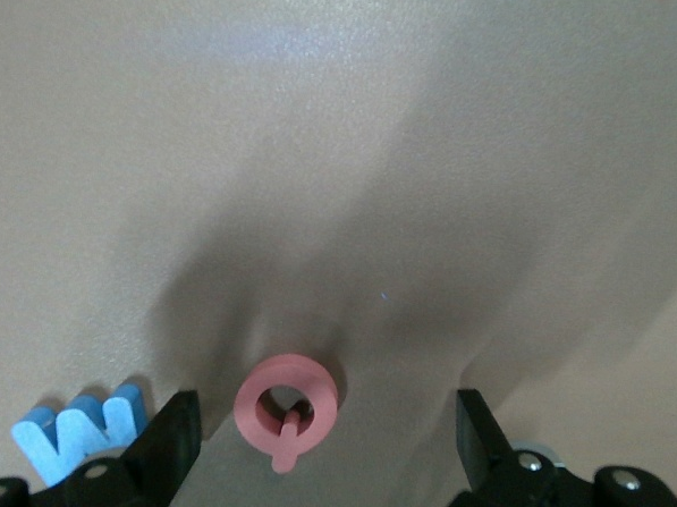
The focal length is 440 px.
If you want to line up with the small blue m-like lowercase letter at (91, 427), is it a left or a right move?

For the small blue m-like lowercase letter at (91, 427), it's left.

